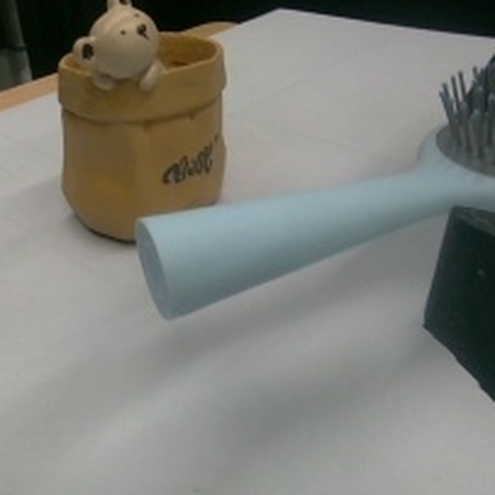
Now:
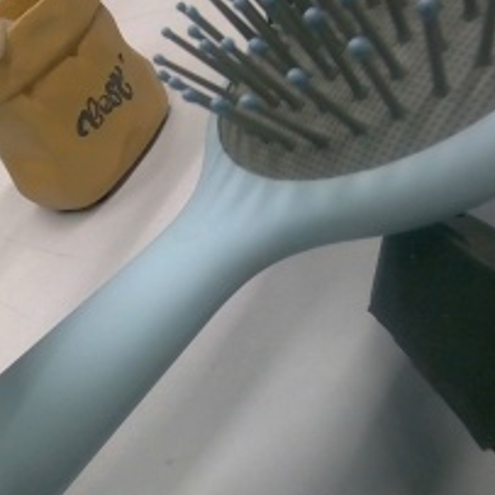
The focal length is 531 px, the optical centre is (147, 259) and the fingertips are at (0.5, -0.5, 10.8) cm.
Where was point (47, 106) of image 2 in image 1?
[153, 145]
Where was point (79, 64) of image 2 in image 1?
[190, 127]
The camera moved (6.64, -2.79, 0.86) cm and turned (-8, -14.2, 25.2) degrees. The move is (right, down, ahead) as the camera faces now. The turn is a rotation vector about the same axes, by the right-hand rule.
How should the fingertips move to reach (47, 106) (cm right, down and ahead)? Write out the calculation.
Match in image 1: (153, 145)
Lens distortion: small
With the camera's turn undone = (153, 145) rotated by (8, 14.2, -25.2) degrees = (216, 42)
Parallax in x = 216 − 47 = 169 px
Pixels from centre = 216 − 147 = 69 px
Depth = (focal length × move right − pixels from centre × move ahead) ÷ parallax = (531 × 6.64 − 69 × 0.86) ÷ 169 = (3525.84 − 59.34) ÷ 169 = 3466.5 ÷ 169 = 20.5 cm
Right of the camera = (x − centre x) × depth ÷ focal length = (47 − 147) × 20.5 ÷ 531 = -3.9 cm
Down from the camera = (y − centre y) × depth ÷ focal length = (106 − 259) × 20.5 ÷ 531 = -5.9 cm
Offset = (right, down, depth) − fingertips = (-3.9, -5.9, 20.5) − (0.5, -0.5, 10.8) = (-4.4, -5.4, 9.7) cm
Is that point where the fingertips would close? no
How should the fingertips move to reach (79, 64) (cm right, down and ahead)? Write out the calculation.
Match in image 1: (190, 127)
Lens distortion: small
With the camera's turn undone = (190, 127) rotated by (8, 14.2, -25.2) degrees = (245, 4)
Parallax in x = 245 − 79 = 166 px
Pixels from centre = 245 − 147 = 98 px
Depth = (focal length × move right − pixels from centre × move ahead) ÷ parallax = (531 × 6.64 − 98 × 0.86) ÷ 166 = (3525.84 − 84.28) ÷ 166 = 3441.56 ÷ 166 = 20.7 cm
Right of the camera = (x − centre x) × depth ÷ focal length = (79 − 147) × 20.7 ÷ 531 = -2.7 cm
Down from the camera = (y − centre y) × depth ÷ focal length = (64 − 259) × 20.7 ÷ 531 = -7.6 cm
Offset = (right, down, depth) − fingertips = (-2.7, -7.6, 20.7) − (0.5, -0.5, 10.8) = (-3.2, -7.1, 9.9) cm
Is that point where the fingertips would close? no
